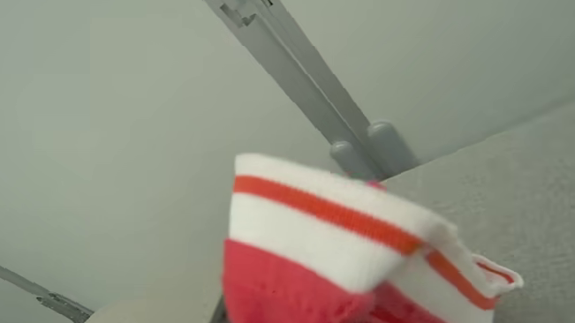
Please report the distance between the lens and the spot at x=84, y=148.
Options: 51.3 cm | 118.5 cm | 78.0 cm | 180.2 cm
78.0 cm
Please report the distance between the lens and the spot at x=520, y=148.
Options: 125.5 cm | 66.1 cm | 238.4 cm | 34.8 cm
34.8 cm
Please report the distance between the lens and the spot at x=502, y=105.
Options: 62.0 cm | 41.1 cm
62.0 cm
